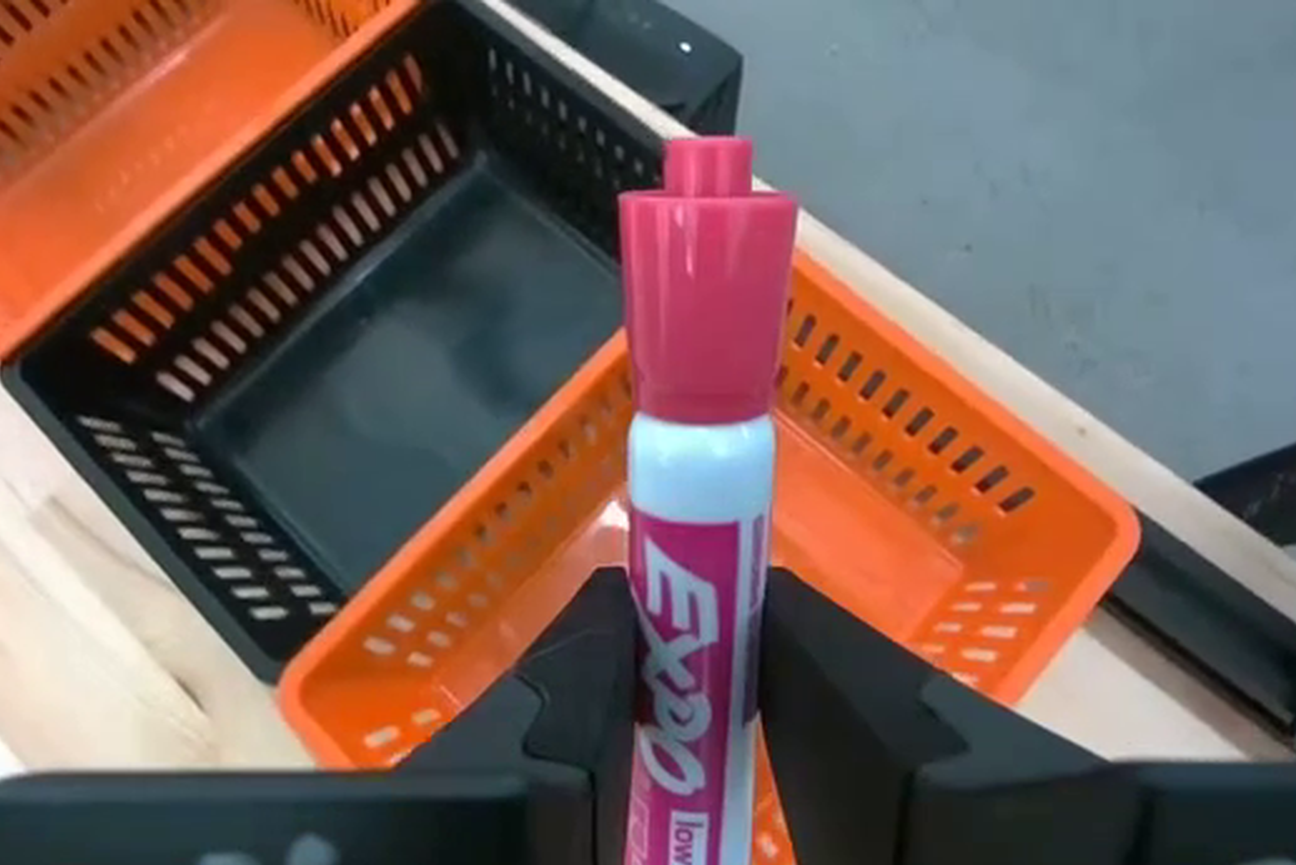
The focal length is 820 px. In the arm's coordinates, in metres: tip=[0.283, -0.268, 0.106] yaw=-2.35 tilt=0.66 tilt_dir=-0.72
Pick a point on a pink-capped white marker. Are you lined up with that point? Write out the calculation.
Pink-capped white marker: at (693, 502)
Going straight down, the gripper lands at: (693, 592)
Error right in the picture ≈ -0.001 m
Error up in the picture ≈ 0.006 m
Picture right, in the arm's axes = (cos(yaw), sin(yaw)) = (cos(-2.35), sin(-2.35)) = (-0.703, -0.711)
Picture up, in the arm's axes = (-sin(yaw), cos(yaw)) = (0.711, -0.703)
Move = error right × picture right + error up × picture up = -0.001 × (-0.703, -0.711) + 0.006 × (0.711, -0.703) = (0.005, -0.004) m
Goal = tip + move = (0.283, -0.268) + (0.005, -0.004) = (0.288, -0.272) m
Length of the move = √(0.005² + (-0.004)²) = 0.006 m
Lined up (within 0.02 m)? 0.006 < 0.02, so yes
